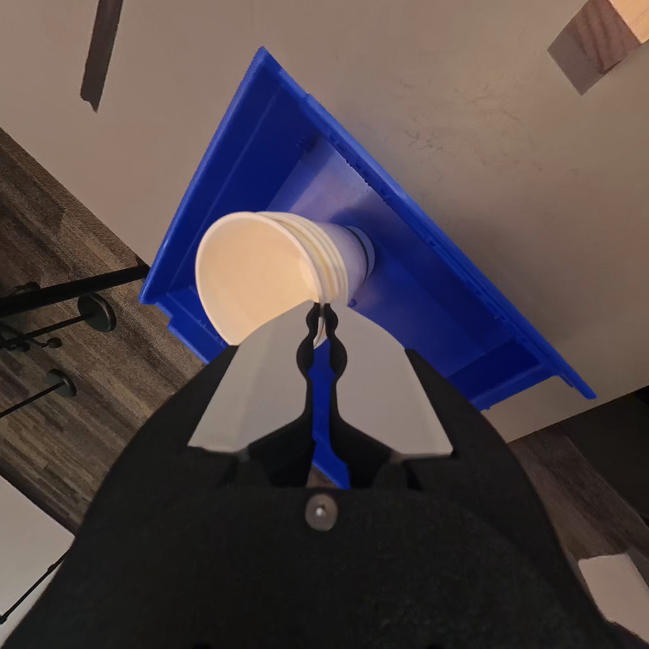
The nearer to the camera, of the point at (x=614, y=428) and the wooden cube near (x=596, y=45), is the wooden cube near (x=596, y=45).
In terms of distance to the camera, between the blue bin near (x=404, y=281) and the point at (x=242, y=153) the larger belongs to the blue bin near (x=404, y=281).
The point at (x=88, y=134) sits 0.31 m from the camera.
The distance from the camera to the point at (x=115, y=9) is 0.25 m.
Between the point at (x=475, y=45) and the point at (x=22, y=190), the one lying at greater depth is the point at (x=22, y=190).
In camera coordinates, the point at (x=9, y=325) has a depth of 1.88 m.
